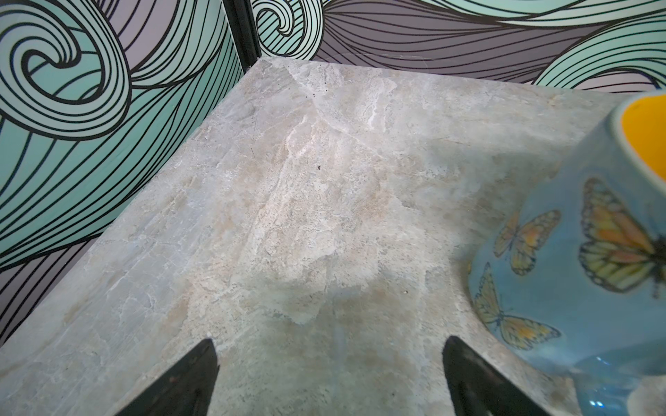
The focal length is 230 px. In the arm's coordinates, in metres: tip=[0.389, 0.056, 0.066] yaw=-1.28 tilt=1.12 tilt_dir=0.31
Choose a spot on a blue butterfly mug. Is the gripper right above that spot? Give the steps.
Blue butterfly mug: at (577, 252)
Where the gripper would land: (333, 363)
Gap right in the image ~ 0.096 m
Gap up in the image ~ 0.025 m
Image right, in the arm's axes = (cos(yaw), sin(yaw)) = (cos(-1.28), sin(-1.28)) = (0.287, -0.958)
Image up, in the arm's axes = (-sin(yaw), cos(yaw)) = (0.958, 0.287)
Move = gap right * image right + gap up * image up = 0.096 * (0.287, -0.958) + 0.025 * (0.958, 0.287) = (0.052, -0.085) m
Target = tip + move = (0.389, 0.056) + (0.052, -0.085) = (0.441, -0.029) m
Length of the move = sqrt(0.052**2 + (-0.085)**2) = 0.100 m
Lined up (within 0.02 m)? 0.100 >= 0.02, so no
